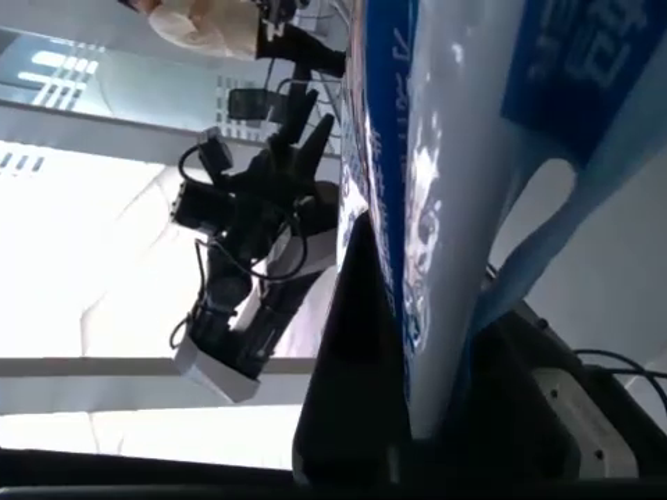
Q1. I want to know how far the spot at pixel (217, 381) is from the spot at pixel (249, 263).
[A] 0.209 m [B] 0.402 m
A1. A

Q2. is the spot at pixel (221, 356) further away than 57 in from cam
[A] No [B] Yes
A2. A

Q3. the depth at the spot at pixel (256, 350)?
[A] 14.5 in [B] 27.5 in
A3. B

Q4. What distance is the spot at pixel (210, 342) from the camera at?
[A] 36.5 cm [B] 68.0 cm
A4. B

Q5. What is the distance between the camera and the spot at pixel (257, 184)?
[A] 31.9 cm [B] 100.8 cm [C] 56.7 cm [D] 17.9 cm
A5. C

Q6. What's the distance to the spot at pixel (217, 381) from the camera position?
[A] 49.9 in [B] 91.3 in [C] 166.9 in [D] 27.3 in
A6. D

